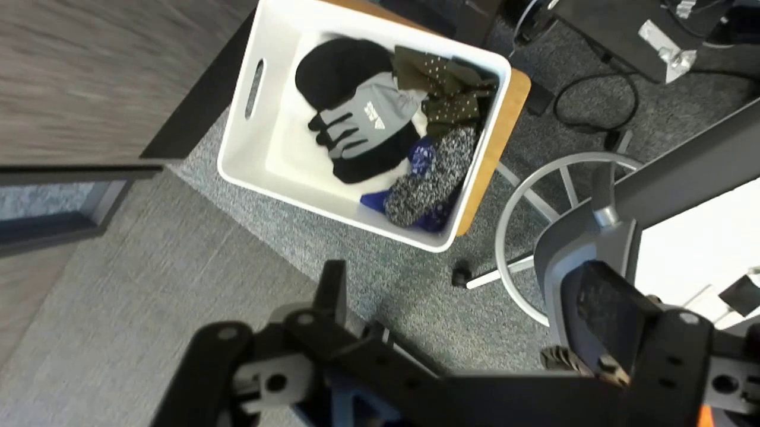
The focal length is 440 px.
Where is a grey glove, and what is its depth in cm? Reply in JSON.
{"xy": [354, 126], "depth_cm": 75.1}
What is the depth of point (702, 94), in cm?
137.5
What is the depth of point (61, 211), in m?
1.520
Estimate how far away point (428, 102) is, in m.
0.743
